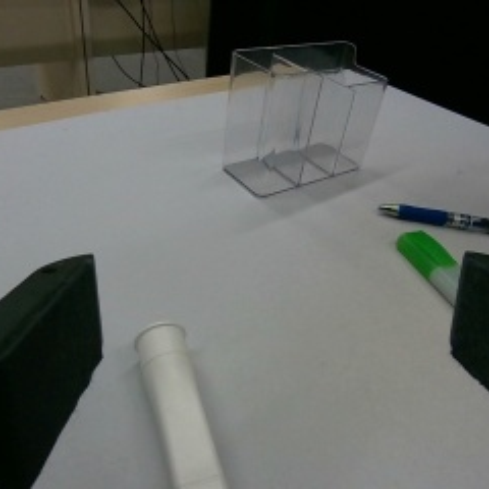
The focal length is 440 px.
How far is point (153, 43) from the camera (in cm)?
166.7
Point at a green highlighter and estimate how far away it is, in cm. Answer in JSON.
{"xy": [424, 251], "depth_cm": 31.1}
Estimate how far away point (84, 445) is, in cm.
19.5
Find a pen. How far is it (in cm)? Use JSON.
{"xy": [432, 216], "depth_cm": 35.8}
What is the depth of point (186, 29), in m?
1.68
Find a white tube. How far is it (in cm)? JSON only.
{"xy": [159, 341], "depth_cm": 21.4}
